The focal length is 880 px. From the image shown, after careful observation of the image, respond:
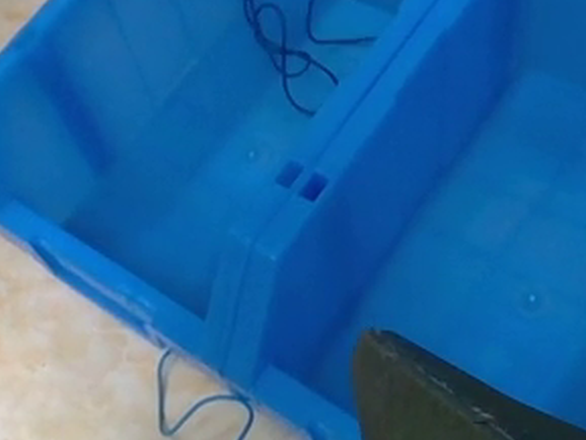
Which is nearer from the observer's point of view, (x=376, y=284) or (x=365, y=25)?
(x=376, y=284)

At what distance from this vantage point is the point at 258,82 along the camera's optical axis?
0.483 metres

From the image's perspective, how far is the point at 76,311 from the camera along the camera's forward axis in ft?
1.425

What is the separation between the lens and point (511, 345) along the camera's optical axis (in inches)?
15.80

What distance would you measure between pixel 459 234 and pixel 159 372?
154 millimetres

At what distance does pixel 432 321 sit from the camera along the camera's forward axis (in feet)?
1.344

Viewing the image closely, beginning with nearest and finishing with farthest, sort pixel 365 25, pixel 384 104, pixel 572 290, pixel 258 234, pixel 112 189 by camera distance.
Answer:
pixel 258 234, pixel 384 104, pixel 572 290, pixel 112 189, pixel 365 25

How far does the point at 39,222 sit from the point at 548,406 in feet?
0.769

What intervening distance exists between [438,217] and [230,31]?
163mm

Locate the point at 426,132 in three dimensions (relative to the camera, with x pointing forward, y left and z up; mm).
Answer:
(385, -54, 37)

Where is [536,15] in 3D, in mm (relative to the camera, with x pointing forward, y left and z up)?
(425, -108, 93)

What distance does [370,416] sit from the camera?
14.4 centimetres

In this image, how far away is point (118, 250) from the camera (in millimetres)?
444

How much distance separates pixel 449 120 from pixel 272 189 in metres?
0.113

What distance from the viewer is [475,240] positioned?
42.6 cm

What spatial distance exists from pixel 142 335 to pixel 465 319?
143 mm

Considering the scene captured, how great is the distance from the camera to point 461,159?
17.48 inches

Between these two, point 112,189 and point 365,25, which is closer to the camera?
point 112,189

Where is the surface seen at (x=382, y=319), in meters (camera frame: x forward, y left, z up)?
(0.412, -0.038, -0.045)

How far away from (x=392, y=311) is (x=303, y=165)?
4.44 inches

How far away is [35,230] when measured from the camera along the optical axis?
0.394 m

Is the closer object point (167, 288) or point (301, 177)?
point (301, 177)

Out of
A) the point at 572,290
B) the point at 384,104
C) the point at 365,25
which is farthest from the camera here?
the point at 365,25
